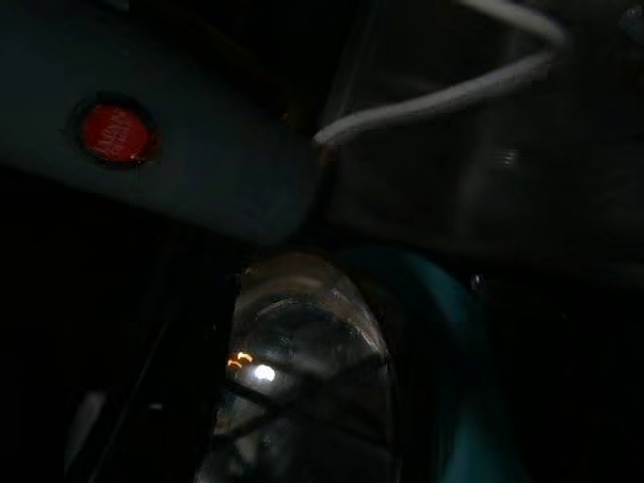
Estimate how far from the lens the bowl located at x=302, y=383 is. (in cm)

Approx. 16.9 cm.

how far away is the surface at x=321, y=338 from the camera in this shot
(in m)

Approx. 0.168 m.

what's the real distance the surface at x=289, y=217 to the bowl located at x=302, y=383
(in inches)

Approx. 7.0 in.

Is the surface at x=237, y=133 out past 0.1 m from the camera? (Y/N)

Y.

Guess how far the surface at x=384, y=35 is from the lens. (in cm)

Approx. 39.1 cm.

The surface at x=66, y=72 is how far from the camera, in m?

Approx. 0.213 m.

